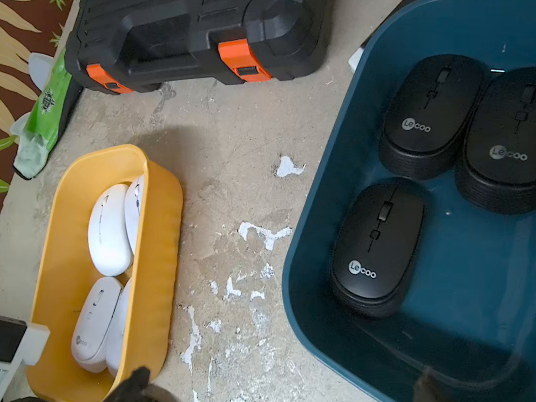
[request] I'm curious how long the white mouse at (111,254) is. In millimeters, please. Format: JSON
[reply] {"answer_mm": 100}
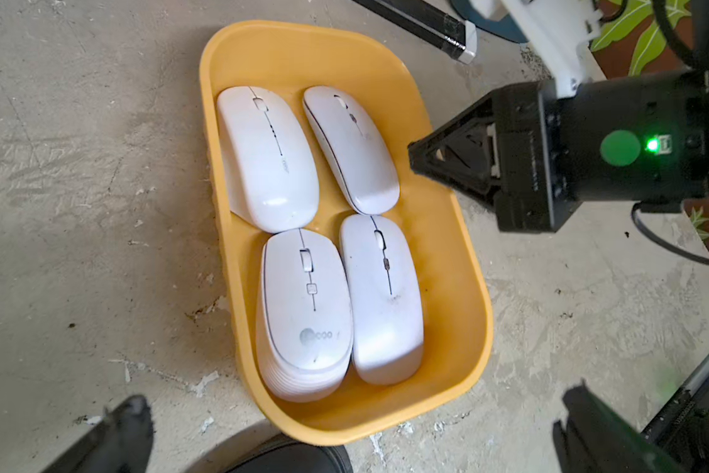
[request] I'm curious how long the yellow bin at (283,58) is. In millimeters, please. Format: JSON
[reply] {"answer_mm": 246}
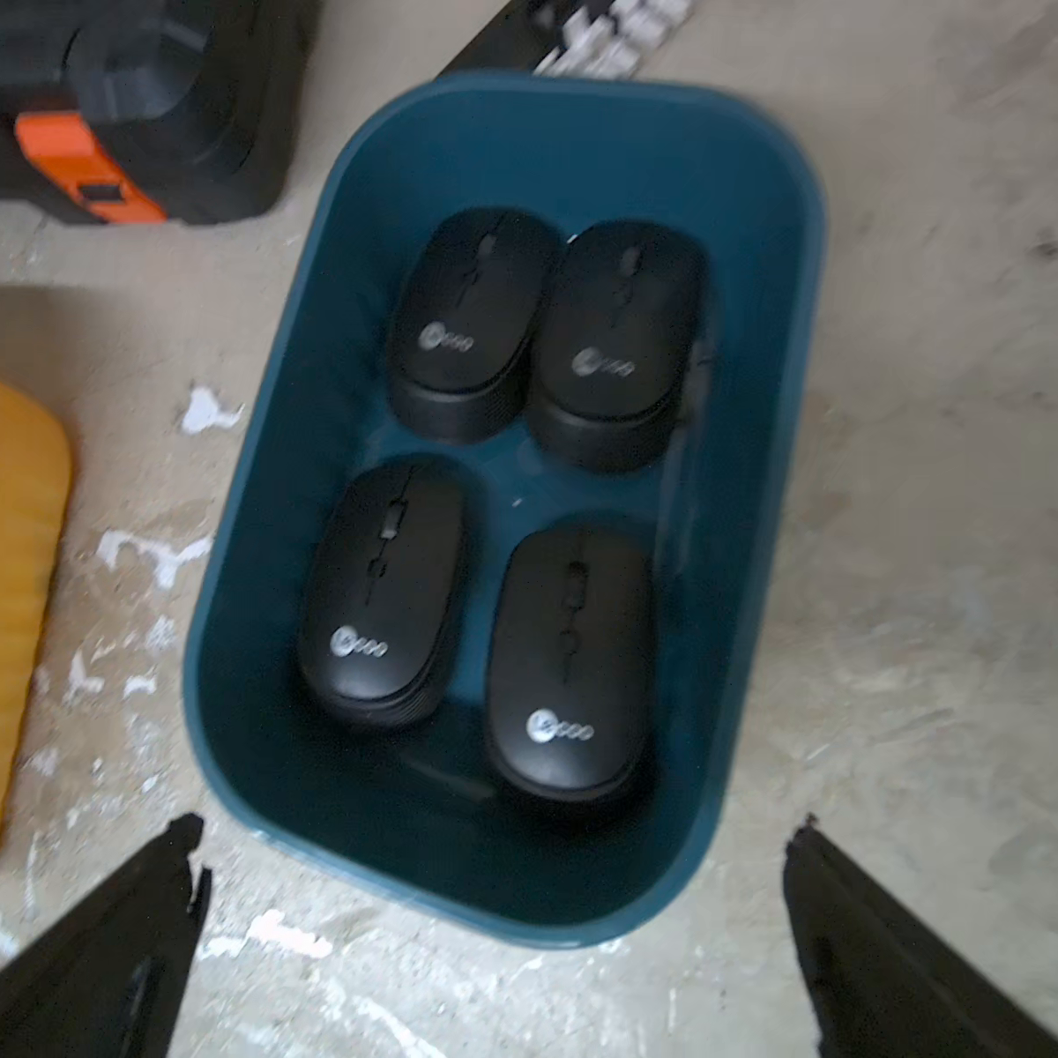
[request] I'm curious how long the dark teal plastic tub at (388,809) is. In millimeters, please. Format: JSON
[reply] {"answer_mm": 245}
